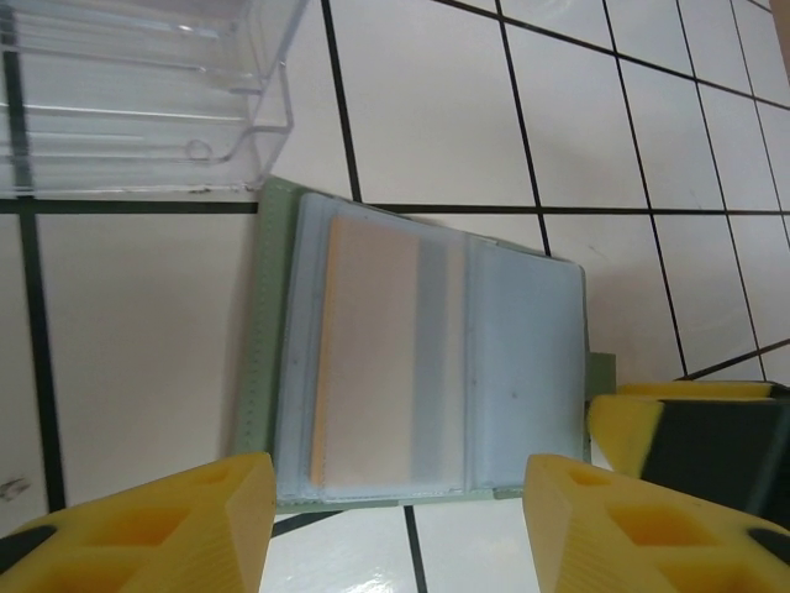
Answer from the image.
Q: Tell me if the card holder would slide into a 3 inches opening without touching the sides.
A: no
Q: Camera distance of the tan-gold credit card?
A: 6.5 inches
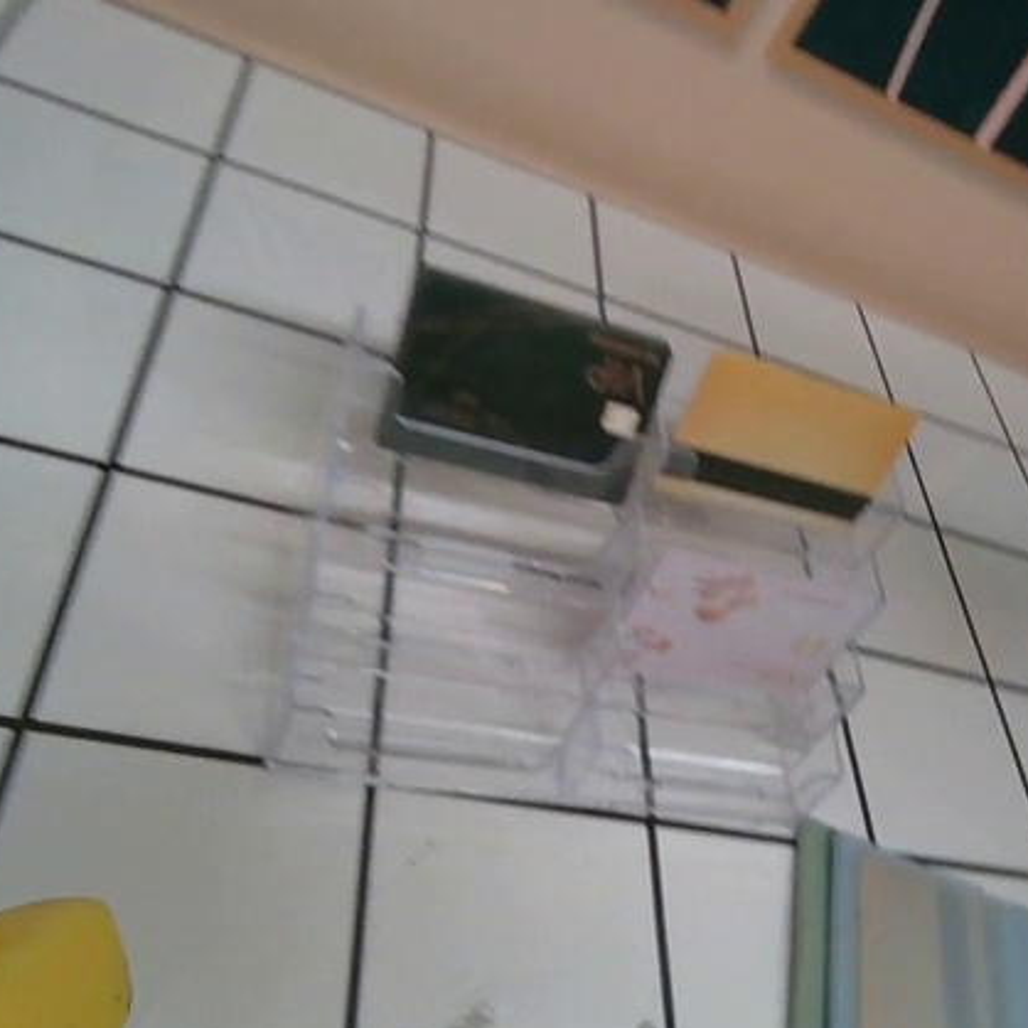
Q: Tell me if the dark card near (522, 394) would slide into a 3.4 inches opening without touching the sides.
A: yes
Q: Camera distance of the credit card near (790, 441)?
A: 13.3 inches
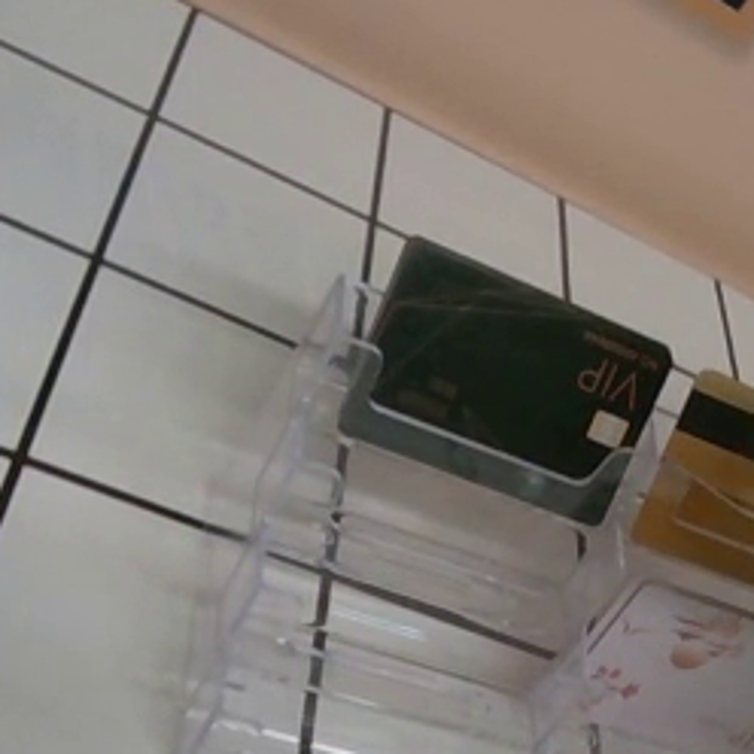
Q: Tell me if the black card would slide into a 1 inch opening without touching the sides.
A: no
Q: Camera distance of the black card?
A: 12.4 inches
